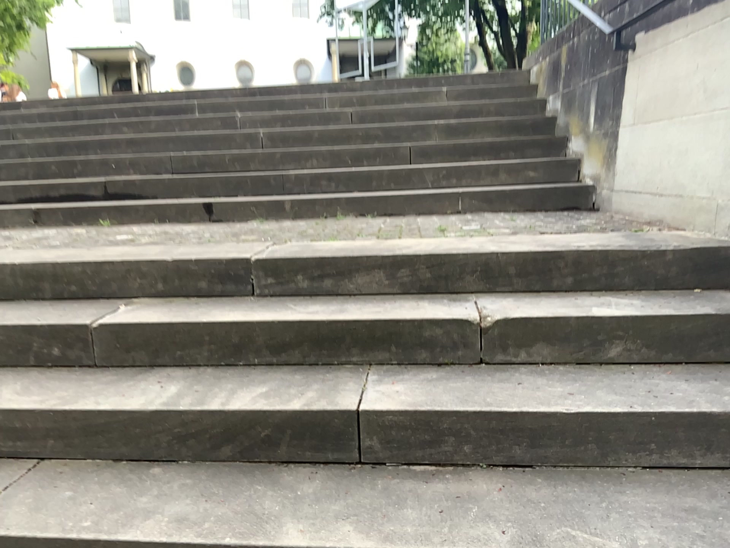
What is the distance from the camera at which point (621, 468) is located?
4.86 ft

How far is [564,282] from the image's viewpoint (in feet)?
6.60

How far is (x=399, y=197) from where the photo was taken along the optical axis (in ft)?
12.6

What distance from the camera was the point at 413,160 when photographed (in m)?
4.23

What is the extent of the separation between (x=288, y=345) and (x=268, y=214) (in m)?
2.05

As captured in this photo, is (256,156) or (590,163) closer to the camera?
(590,163)

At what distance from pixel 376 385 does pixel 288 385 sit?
0.82 ft

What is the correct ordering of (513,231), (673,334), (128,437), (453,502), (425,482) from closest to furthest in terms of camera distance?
(453,502) < (425,482) < (128,437) < (673,334) < (513,231)

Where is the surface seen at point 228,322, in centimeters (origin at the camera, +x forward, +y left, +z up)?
(206, 44, -16)

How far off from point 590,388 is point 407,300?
0.71 metres

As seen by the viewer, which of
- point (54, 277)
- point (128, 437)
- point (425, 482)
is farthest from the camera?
point (54, 277)

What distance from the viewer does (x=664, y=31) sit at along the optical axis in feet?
8.57

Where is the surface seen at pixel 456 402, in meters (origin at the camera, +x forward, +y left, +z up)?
(1.59, -0.25, -0.33)

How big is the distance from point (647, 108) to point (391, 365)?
1864mm

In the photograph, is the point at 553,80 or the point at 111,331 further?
the point at 553,80

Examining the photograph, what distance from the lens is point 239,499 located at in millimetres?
1427

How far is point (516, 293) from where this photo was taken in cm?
201

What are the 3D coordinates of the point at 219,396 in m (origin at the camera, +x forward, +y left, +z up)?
(1.70, 0.39, -0.34)

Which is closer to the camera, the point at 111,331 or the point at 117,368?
the point at 117,368

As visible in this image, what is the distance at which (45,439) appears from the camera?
1.68 metres

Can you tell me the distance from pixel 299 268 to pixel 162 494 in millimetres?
935

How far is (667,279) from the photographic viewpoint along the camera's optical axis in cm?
197

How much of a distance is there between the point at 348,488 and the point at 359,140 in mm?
3511
